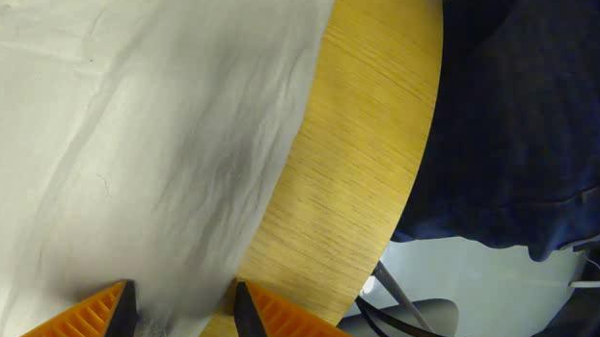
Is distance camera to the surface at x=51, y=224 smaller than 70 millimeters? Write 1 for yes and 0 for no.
0
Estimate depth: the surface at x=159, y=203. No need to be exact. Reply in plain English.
Its depth is about 133 millimeters.
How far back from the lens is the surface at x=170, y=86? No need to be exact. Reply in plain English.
Around 137 millimeters.
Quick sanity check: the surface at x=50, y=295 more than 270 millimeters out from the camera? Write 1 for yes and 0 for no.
0
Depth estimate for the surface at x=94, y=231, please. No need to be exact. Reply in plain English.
Roughly 120 millimeters.
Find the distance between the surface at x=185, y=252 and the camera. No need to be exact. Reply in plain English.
The camera is 136 millimeters from the surface at x=185, y=252.
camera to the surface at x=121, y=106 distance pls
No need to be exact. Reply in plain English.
128 millimeters, roughly.
